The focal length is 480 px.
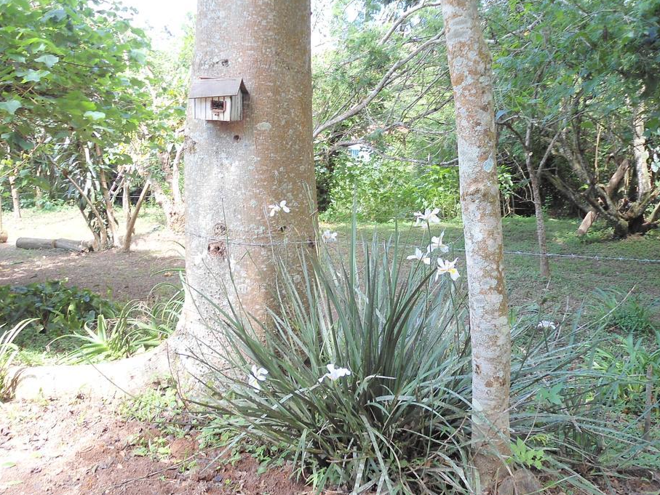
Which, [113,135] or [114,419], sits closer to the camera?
[114,419]

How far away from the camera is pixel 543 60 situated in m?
3.59

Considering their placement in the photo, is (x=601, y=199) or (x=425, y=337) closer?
(x=425, y=337)

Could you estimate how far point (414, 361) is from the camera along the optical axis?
1.79 metres

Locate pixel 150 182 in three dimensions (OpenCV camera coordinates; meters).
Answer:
(-3.05, -1.10, 8.12)

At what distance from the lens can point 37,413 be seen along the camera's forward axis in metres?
2.33

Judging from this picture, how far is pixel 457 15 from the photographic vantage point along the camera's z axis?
1.38 metres

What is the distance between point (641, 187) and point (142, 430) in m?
7.65

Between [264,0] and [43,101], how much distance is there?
217 cm

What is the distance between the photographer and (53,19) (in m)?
3.25

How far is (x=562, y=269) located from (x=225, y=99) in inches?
187

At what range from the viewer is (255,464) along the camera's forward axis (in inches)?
71.5

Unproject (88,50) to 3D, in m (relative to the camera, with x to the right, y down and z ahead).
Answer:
(-1.72, -1.40, 3.38)

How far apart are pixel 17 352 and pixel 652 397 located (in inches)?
140

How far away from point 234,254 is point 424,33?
15.3ft

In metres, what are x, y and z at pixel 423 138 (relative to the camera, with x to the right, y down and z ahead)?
(1.36, -1.58, 6.96)

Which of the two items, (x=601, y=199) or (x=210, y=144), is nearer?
(x=210, y=144)

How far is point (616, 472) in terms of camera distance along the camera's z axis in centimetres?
179

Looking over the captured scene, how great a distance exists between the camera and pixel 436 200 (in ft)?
31.8

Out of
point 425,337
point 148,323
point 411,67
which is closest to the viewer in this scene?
point 425,337

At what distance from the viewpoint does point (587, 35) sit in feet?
10.5

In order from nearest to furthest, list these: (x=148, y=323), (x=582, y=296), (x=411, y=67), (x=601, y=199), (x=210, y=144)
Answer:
1. (x=210, y=144)
2. (x=148, y=323)
3. (x=582, y=296)
4. (x=411, y=67)
5. (x=601, y=199)

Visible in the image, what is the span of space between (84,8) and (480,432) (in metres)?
4.17
